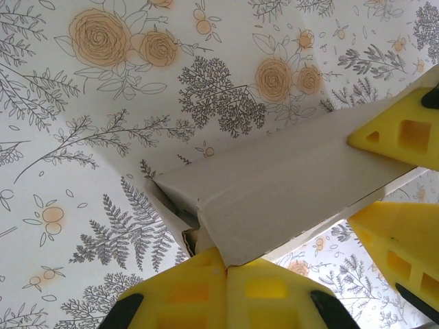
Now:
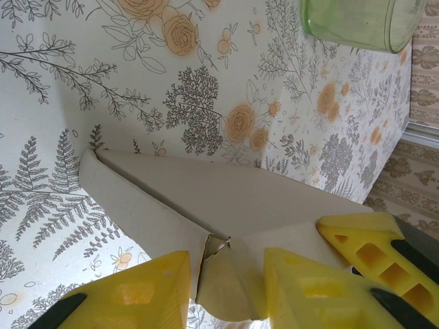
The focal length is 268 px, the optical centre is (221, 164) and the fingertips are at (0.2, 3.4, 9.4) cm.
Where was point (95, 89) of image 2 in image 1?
[122, 136]
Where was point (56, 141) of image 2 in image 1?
[121, 189]
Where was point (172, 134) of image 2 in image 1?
[209, 131]
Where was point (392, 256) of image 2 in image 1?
[435, 119]
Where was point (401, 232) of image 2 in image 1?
[432, 82]
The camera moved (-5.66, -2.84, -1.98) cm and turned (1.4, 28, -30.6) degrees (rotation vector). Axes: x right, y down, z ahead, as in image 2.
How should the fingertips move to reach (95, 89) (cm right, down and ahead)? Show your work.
Same point in image 1: (122, 136)
Lens distortion: small
Without the rotation = (122, 136) rotated by (-1.4, -28, 30.6) degrees = (-26, 28)
Shift in x = -26 - 95 = -121 px
Pixels from centre = -26 - 221 = -247 px
Depth = (focal length * move right - pixels from centre * move ahead) / shift = (268 * (-5.66) - (-247) * (-1.98)) / (-121) = (-1516.88 - 489.06) / (-121) = -2005.94 / (-121) = 16.6 cm
Right of the camera = (x - centre x) * depth / focal length = (95 - 221) * 16.6 / 268 = -7.8 cm
Down from the camera = (y - centre y) * depth / focal length = (89 - 164) * 16.6 / 268 = -4.6 cm
From the fingertips = (right, down, depth) - fingertips = (-7.8, -4.6, 16.6) - (0.2, 3.4, 9.4) = (-8.0, -8.0, 7.2) cm
Between the fingers? no
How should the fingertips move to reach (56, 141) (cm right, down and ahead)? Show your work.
Same point in image 1: (121, 189)
Lens distortion: small
Without the rotation = (121, 189) rotated by (-1.4, -28, 30.6) degrees = (-74, 86)
Shift in x = -74 - 56 = -130 px
Pixels from centre = -74 - 221 = -295 px
Depth = (focal length * move right - pixels from centre * move ahead) / shift = (268 * (-5.66) - (-295) * (-1.98)) / (-130) = (-1516.88 - 584.1) / (-130) = -2100.98 / (-130) = 16.2 cm
Right of the camera = (x - centre x) * depth / focal length = (56 - 221) * 16.2 / 268 = -10.0 cm
Down from the camera = (y - centre y) * depth / focal length = (141 - 164) * 16.2 / 268 = -1.4 cm
From the fingertips = (right, down, depth) - fingertips = (-10.0, -1.4, 16.2) - (0.2, 3.4, 9.4) = (-10.2, -4.8, 6.8) cm
Between the fingers? no
